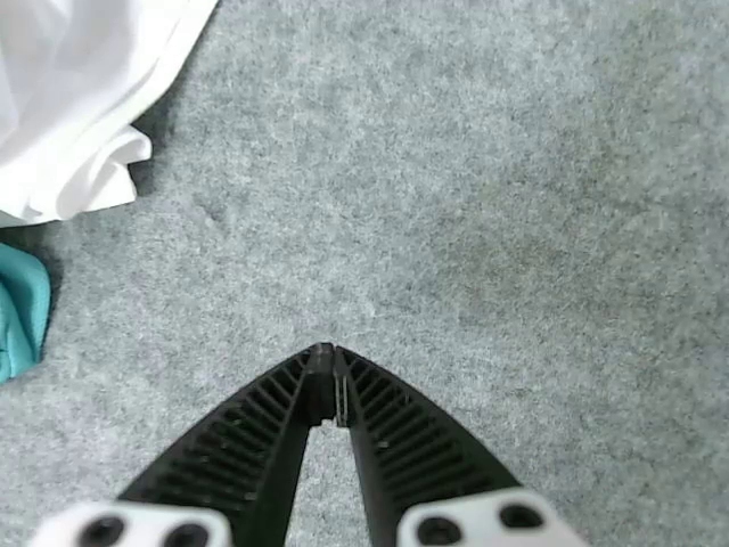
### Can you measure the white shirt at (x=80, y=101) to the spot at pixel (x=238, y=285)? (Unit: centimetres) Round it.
About 7 cm.

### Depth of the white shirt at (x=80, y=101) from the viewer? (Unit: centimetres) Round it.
Depth: 16 cm.

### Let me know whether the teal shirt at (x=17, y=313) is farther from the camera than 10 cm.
yes

